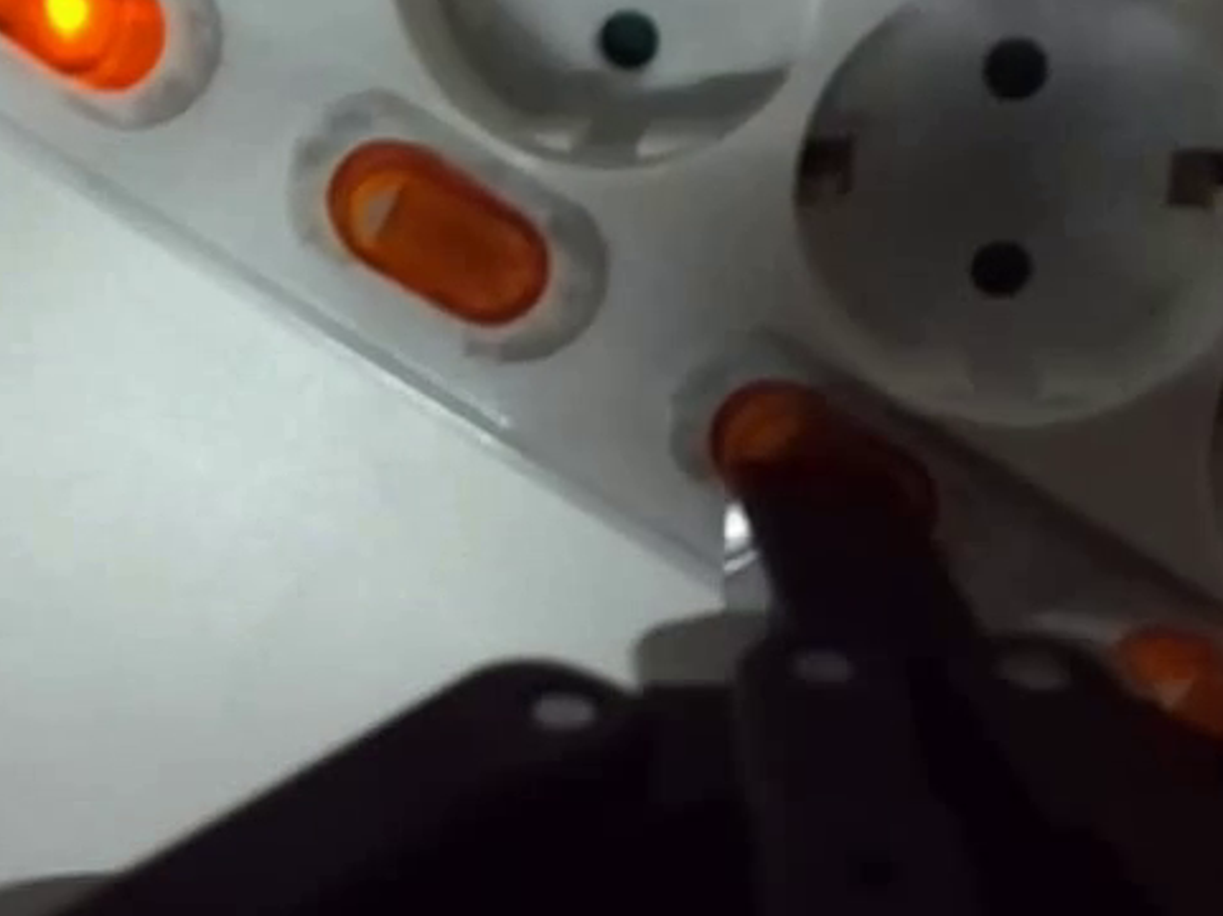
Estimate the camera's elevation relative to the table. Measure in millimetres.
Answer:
212 millimeters.
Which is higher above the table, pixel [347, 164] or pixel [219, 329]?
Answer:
Pixel [347, 164].
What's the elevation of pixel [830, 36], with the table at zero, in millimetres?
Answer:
47 millimeters.
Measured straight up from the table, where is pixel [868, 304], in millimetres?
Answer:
45 millimeters.
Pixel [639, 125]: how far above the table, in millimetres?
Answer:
42 millimeters.
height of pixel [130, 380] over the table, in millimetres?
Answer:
0 millimeters.
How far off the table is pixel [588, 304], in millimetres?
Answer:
45 millimeters.
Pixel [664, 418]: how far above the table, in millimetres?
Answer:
44 millimeters.
